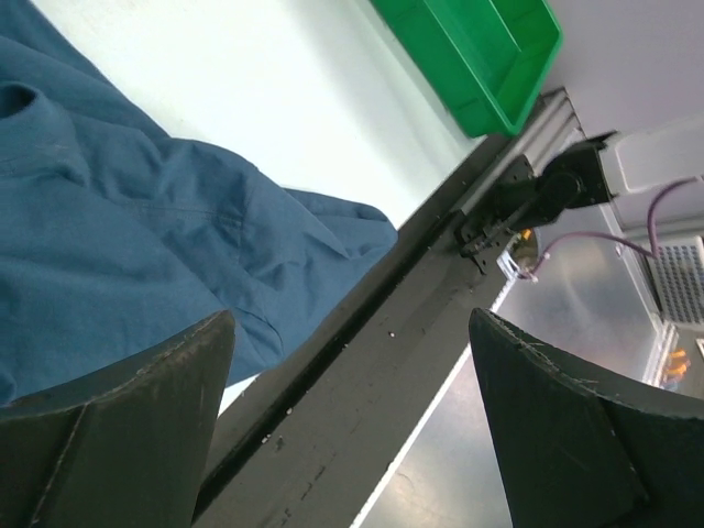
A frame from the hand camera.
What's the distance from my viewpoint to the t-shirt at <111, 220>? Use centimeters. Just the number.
24.2
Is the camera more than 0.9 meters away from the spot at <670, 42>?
no
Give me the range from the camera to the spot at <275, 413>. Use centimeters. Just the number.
35.6
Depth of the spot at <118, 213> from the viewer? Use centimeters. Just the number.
24.5
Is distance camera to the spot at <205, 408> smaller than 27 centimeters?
yes
